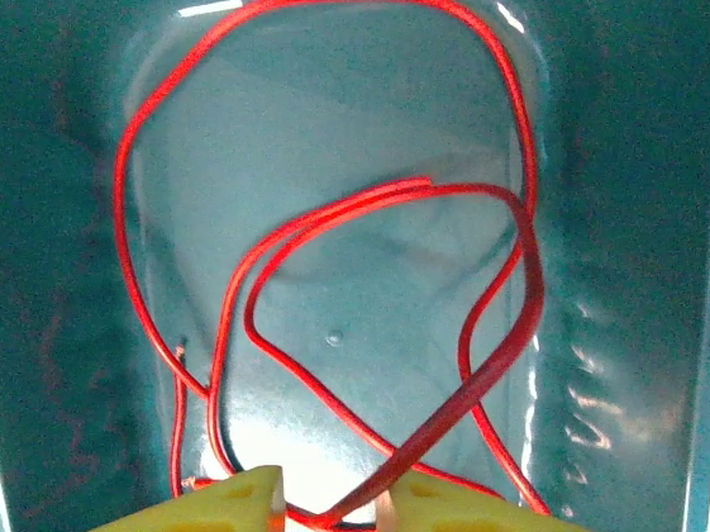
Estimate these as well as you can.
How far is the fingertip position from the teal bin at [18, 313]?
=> 9.1 cm.
